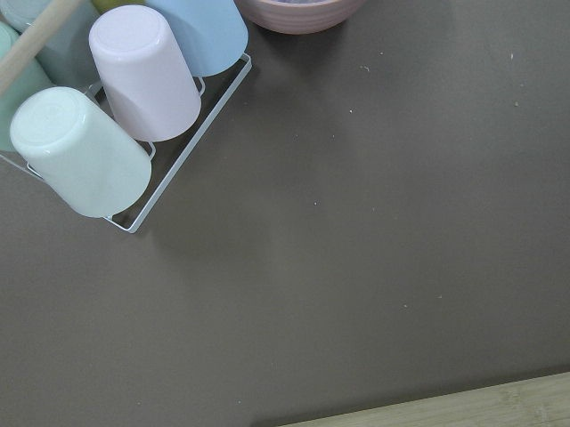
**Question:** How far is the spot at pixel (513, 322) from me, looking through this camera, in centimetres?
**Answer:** The camera is 40.0 centimetres from the spot at pixel (513, 322).

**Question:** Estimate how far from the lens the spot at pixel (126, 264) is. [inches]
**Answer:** It's about 16.3 inches away.

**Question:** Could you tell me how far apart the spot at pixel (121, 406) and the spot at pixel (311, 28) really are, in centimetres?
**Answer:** Roughly 40.8 centimetres.

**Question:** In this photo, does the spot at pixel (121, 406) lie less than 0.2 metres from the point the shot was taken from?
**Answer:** No

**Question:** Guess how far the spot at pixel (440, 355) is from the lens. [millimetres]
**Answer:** The camera is 393 millimetres from the spot at pixel (440, 355).

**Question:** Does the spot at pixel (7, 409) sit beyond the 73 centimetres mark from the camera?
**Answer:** No

